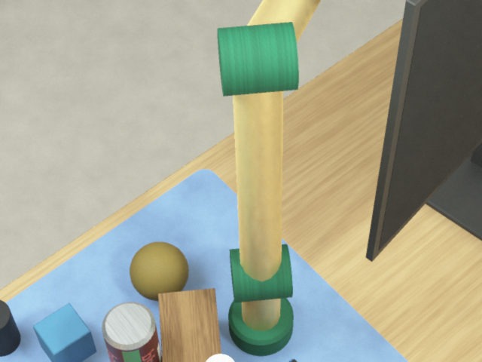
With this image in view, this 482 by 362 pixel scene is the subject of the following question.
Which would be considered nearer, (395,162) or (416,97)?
(416,97)

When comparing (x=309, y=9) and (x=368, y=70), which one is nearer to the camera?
(x=309, y=9)

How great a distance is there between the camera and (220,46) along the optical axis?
0.808m

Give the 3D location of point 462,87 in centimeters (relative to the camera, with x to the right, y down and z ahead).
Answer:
(20.2, -8.5, 96.0)

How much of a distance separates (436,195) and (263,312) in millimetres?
292

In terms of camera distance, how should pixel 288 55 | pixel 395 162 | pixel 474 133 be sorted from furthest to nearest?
pixel 474 133
pixel 395 162
pixel 288 55

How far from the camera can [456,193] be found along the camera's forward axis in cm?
126.4

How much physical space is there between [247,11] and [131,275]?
1.366 m

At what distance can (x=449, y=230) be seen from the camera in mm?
1246

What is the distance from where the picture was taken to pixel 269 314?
110.9cm

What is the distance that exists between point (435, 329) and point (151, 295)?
318 millimetres

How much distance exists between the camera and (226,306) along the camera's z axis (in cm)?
119.3

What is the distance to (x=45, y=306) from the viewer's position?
1.197 meters

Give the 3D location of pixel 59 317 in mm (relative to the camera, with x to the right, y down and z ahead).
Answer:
(-195, 147, 1130)

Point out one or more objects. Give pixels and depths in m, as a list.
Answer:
- block (65, 336): 1.117 m

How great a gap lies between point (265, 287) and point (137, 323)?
0.432ft

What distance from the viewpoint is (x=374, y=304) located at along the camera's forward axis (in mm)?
1192

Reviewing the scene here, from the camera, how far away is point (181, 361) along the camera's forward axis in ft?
3.518
